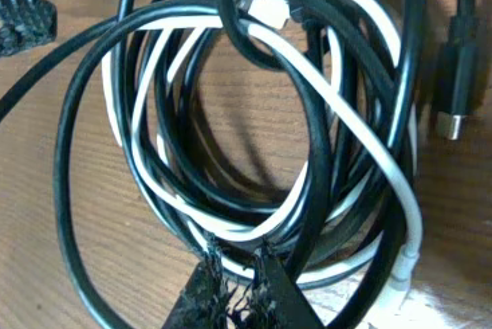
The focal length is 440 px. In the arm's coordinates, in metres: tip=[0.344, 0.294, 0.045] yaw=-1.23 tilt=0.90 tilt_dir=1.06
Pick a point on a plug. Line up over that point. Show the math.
Plug: at (457, 58)
Going straight down, the gripper lands at: (318, 279)
Offset right in the picture ≈ 0.043 m
Offset up in the picture ≈ 0.057 m
Picture right, in the arm's axes = (cos(yaw), sin(yaw)) = (cos(-1.23), sin(-1.23)) = (0.334, -0.942)
Picture up, in the arm's axes = (-sin(yaw), cos(yaw)) = (0.942, 0.334)
Move = offset right * picture right + offset up * picture up = 0.043 * (0.334, -0.942) + 0.057 * (0.942, 0.334) = (0.068, -0.021) m
Target = tip + move = (0.344, 0.294) + (0.068, -0.021) = (0.412, 0.273) m
Length of the move = sqrt(0.068^2 + (-0.021)^2) = 0.071 m
Lined up before moving (within 0.02 m)? 0.071 >= 0.02, so no
